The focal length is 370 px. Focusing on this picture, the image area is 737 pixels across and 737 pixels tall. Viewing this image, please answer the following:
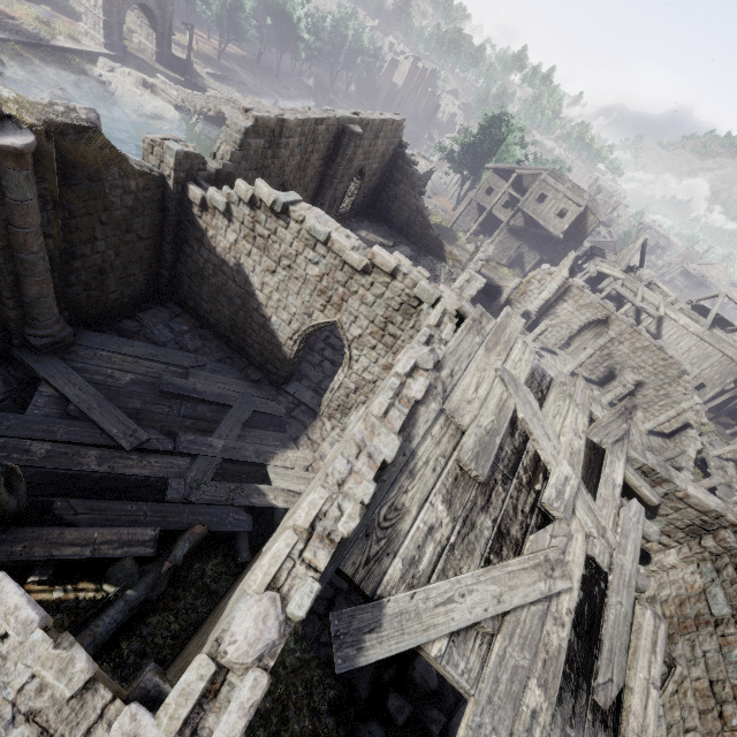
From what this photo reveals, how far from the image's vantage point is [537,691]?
574 centimetres

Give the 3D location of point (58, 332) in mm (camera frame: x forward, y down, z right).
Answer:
(10391, -1023, -8751)

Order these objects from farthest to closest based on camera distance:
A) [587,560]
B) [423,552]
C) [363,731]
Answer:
[363,731] → [587,560] → [423,552]

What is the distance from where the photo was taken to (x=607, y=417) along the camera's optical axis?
9.43 meters

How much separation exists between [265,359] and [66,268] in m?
6.31

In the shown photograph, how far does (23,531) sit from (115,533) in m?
1.63

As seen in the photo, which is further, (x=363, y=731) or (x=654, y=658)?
(x=363, y=731)

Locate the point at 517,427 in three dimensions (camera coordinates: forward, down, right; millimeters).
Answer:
(8141, 1310, 3294)

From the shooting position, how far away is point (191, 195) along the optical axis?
1147cm

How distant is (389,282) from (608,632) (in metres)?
8.88

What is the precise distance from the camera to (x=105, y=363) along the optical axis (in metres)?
11.3

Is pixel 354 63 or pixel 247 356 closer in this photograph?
pixel 247 356

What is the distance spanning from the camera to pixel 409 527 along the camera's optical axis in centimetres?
595

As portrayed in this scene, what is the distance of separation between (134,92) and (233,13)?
2381 centimetres

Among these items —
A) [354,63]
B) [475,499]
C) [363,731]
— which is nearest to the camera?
[475,499]

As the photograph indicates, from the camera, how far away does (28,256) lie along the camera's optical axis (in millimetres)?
8602

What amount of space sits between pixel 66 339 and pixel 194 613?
27.4ft

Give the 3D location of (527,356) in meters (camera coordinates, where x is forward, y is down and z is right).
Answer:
(9.44, -0.31, 4.08)

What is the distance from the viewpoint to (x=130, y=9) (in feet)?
147

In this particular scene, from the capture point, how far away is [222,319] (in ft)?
45.2

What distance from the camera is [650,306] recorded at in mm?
35188

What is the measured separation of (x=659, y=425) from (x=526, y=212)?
21626 mm
